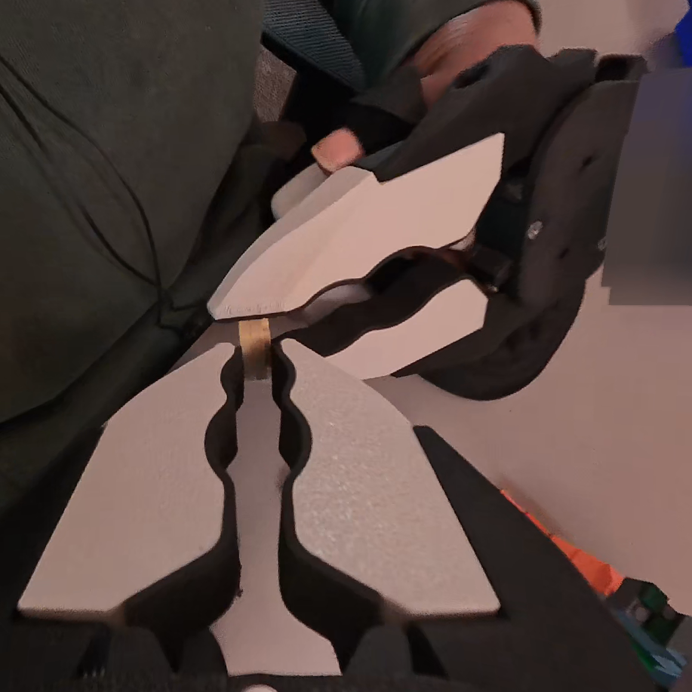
**Tell me the distance from the viewpoint to the worktop near x=616, y=427. I need it in cm. Number only.**
30.7

**Which sits closer to the camera, the surface at x=314, y=290 or the surface at x=108, y=204, in this frame?**
surface at x=314, y=290

**The worktop near x=616, y=427 from the surface at x=442, y=510, distance in cm? Number only.**
26.4

**distance from camera to the surface at x=384, y=528 in cm? Number only.**
7.5

